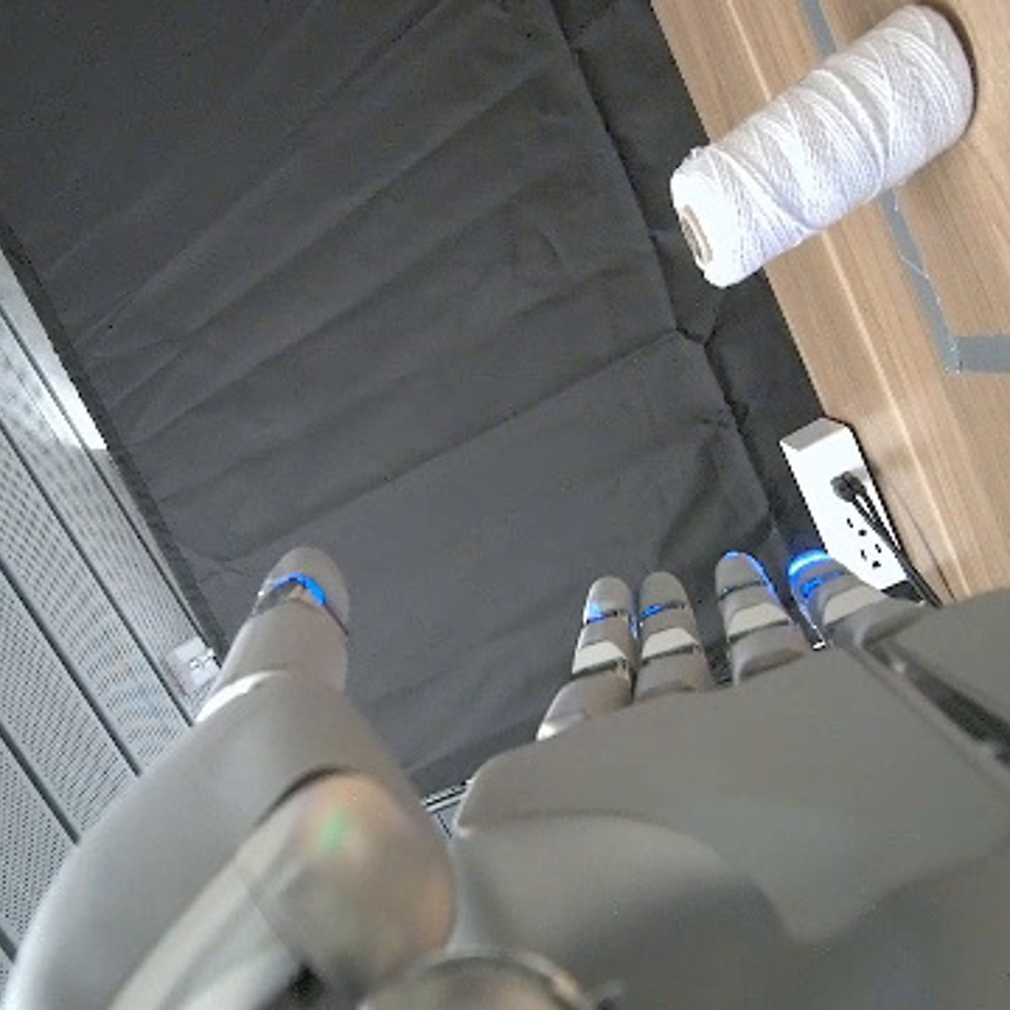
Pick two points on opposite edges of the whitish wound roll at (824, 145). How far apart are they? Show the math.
Real span ≈ 4.8 cm
Edge pixels: (789, 94), (864, 203)
Span in pixels = √((864 − 789)² + (203 − 94)²) = 132 px
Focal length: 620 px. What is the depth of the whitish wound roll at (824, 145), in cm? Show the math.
Depth = focal length × real span ÷ span in pixels = 620 × 4.8 ÷ 132 = 22.5 cm
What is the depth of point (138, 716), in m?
1.527
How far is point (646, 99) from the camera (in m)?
0.624
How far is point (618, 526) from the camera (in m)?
0.736
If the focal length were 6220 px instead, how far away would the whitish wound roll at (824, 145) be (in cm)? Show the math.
Depth = focal length × real span ÷ span in pixels = 6220 × 4.8 ÷ 132 = 226.2 cm
